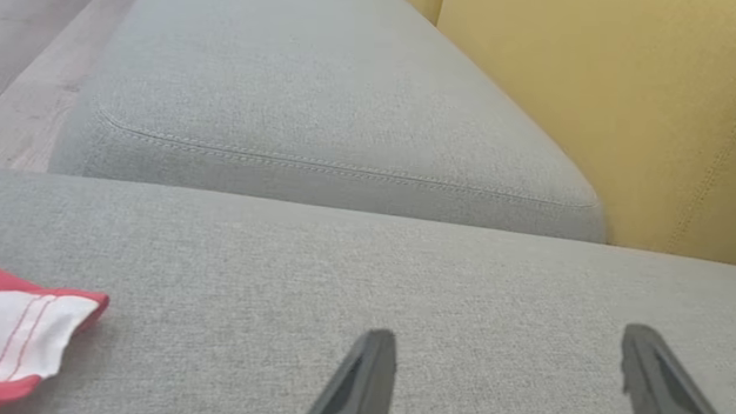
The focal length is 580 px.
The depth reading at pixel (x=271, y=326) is 25.8 cm.
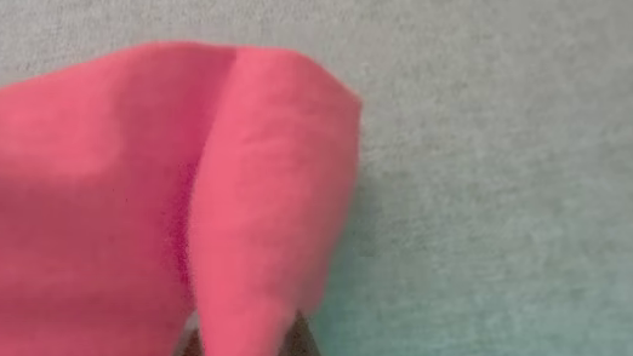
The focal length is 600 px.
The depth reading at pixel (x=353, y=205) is 12.4 cm.
